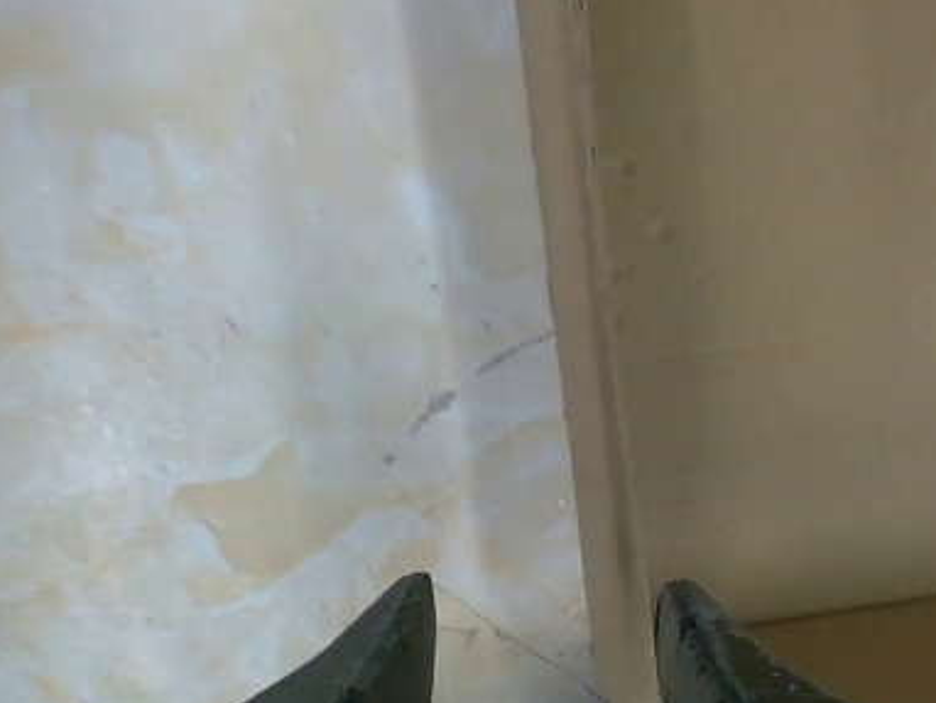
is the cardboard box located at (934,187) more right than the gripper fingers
yes

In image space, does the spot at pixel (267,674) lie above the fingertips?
no

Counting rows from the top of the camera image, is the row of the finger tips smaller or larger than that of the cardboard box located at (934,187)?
larger

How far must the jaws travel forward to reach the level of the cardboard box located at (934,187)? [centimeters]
10.7 centimeters

